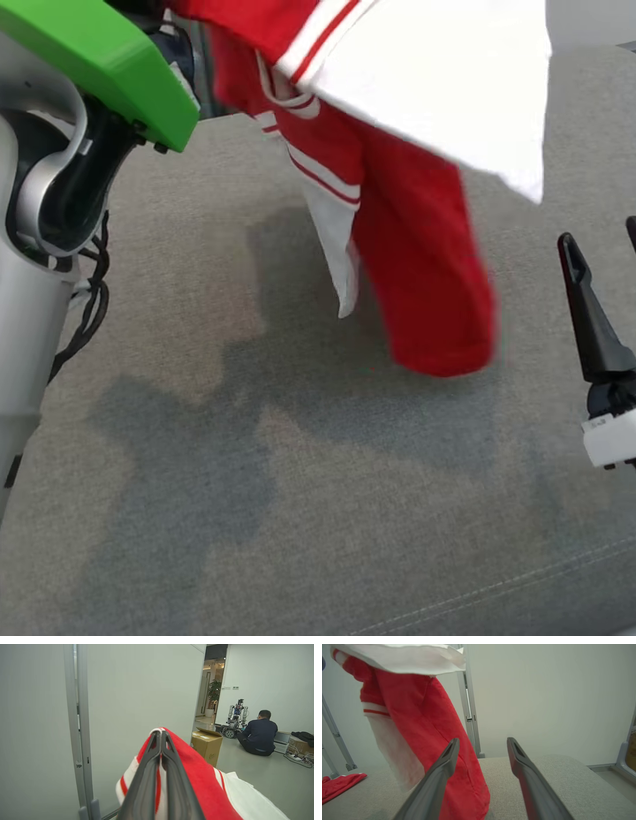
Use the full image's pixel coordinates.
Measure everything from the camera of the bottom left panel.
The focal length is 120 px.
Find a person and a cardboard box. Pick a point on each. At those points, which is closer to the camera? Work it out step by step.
Person: pixel (260, 734), depth ≈ 161.7 cm
Cardboard box: pixel (207, 745), depth ≈ 104.3 cm
Compare the depths: 104.3 < 161.7
Answer: cardboard box
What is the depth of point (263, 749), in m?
1.62
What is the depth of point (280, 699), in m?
2.10
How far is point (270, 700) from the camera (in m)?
2.20
